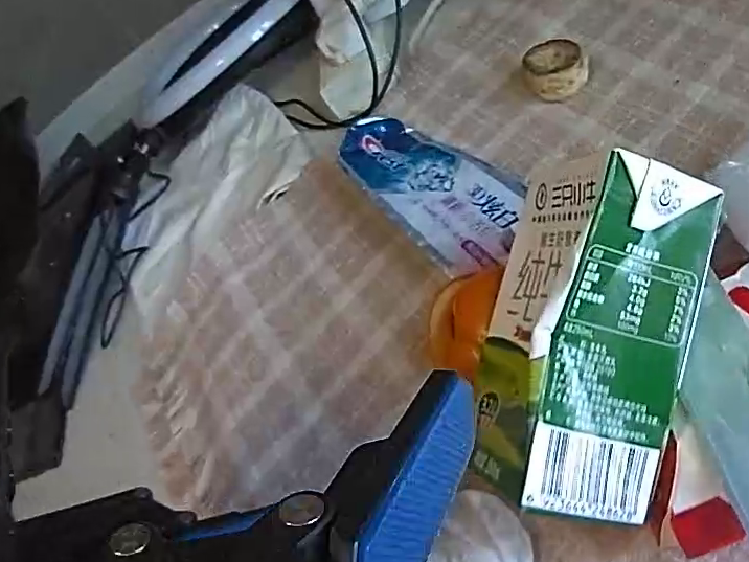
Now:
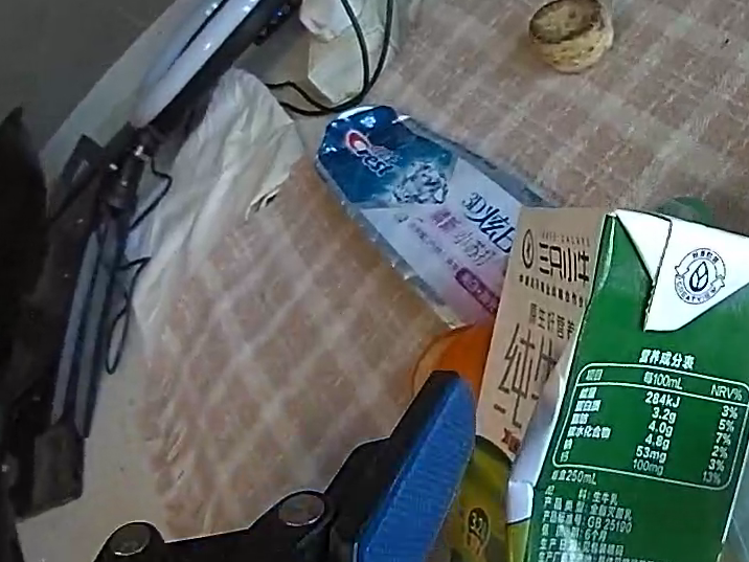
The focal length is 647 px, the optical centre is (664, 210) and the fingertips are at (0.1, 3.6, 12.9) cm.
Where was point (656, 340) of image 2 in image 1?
[637, 237]
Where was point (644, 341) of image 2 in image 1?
[629, 236]
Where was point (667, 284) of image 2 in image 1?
[646, 199]
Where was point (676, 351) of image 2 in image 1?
[649, 247]
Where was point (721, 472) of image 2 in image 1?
[677, 334]
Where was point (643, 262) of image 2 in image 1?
[632, 182]
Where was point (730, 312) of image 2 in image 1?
[684, 223]
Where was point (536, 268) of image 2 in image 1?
[547, 207]
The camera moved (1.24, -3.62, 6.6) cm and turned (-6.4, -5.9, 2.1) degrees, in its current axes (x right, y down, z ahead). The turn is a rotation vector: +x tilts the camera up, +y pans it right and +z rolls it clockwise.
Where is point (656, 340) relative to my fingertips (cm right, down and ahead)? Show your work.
Match in image 1: (637, 237)
Lens distortion: small
Corrected for the turn = (637, 237) rotated by (6.4, 5.9, -2.1) degrees = (703, 164)
Disparity in y = 164 − 340 = -176 px
Pixels from centre = 164 − 210 = -46 px
Depth = (focal length × move down − pixels from centre × move ahead) / disparity = (647 × (-3.62) − (-46) × 6.6) / (-176) = (-2342.14 − (-303.6)) / (-176) = -2038.54 / (-176) = 11.6 cm
Right of the camera = (x − centre x) × depth / focal length = (656 − 664) × 11.6 / 647 = -0.1 cm
Down from the camera = (y − centre y) × depth / focal length = (340 − 210) × 11.6 / 647 = 2.3 cm
From the fingertips = (right, down, depth) − fingertips = (-0.1, 2.3, 11.6) − (0.1, 3.6, 12.9) = (-0.2, -1.3, -1.3) cm
If I closed now, would that point be between the fingertips? maybe
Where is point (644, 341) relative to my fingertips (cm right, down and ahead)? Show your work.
Match in image 1: (629, 236)
Lens distortion: small
Corrected for the turn = (629, 236) rotated by (6.4, 5.9, -2.1) degrees = (695, 164)
Disparity in y = 164 − 341 = -177 px
Pixels from centre = 164 − 210 = -46 px
Depth = (focal length × move down − pixels from centre × move ahead) / disparity = (647 × (-3.62) − (-46) × 6.6) / (-177) = (-2342.14 − (-303.6)) / (-177) = -2038.54 / (-177) = 11.5 cm
Right of the camera = (x − centre x) × depth / focal length = (644 − 664) × 11.5 / 647 = -0.4 cm
Down from the camera = (y − centre y) × depth / focal length = (341 − 210) × 11.5 / 647 = 2.3 cm
From the fingertips = (right, down, depth) − fingertips = (-0.4, 2.3, 11.5) − (0.1, 3.6, 12.9) = (-0.5, -1.3, -1.4) cm
If I closed now, would that point be between the fingertips? maybe
